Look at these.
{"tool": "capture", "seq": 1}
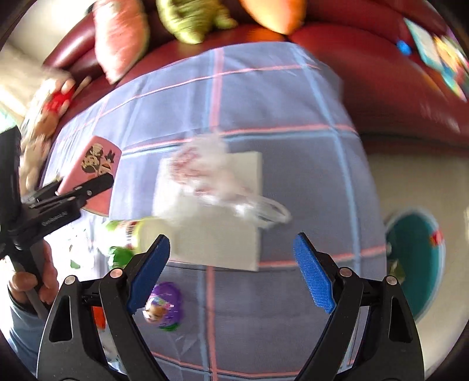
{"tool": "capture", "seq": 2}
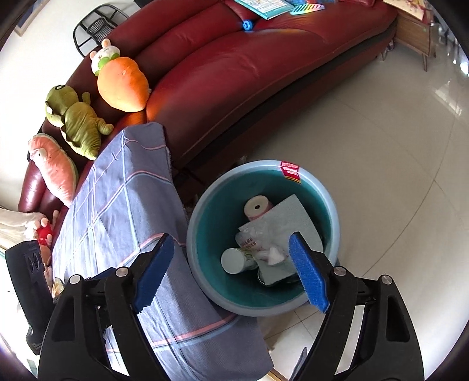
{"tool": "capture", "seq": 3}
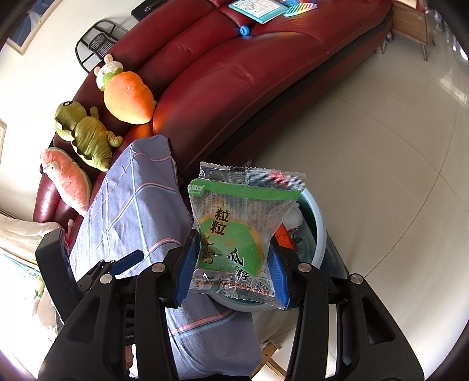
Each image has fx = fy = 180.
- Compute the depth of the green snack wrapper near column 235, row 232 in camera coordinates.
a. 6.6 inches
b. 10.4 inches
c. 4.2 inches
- c.
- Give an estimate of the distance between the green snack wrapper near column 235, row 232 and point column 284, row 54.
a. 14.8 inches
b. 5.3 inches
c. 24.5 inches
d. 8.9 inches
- c.
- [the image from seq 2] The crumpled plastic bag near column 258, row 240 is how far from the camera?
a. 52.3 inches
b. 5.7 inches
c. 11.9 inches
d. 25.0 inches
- c.
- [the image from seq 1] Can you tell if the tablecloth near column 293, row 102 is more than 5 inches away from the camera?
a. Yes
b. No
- a.
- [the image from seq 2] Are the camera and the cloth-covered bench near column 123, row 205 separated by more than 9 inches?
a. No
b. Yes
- b.
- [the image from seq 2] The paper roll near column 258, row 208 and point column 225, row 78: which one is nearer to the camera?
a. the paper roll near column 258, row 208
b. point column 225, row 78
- a.
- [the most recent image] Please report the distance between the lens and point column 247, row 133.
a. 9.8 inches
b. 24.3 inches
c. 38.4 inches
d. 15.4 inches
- b.
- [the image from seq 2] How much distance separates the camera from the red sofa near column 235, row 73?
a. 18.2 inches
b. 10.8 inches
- a.
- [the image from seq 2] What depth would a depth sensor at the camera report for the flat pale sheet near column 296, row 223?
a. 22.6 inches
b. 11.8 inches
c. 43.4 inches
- b.
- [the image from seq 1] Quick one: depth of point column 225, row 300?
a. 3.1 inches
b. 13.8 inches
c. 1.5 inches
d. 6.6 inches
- d.
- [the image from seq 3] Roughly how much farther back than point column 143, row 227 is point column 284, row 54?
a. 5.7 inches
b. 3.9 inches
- a.
